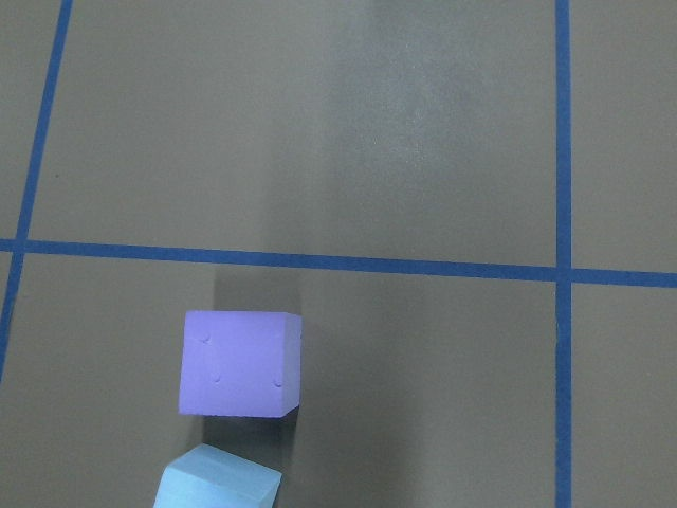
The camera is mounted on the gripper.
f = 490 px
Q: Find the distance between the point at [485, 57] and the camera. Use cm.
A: I'd say 36.7 centimeters.
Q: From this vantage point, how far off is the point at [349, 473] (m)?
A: 0.326 meters or so.
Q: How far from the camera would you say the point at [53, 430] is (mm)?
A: The depth is 348 millimeters.
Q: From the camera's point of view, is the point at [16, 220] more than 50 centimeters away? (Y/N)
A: N
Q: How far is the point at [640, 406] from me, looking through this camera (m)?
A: Somewhere near 0.316 meters.
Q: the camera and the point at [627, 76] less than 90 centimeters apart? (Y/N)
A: Y
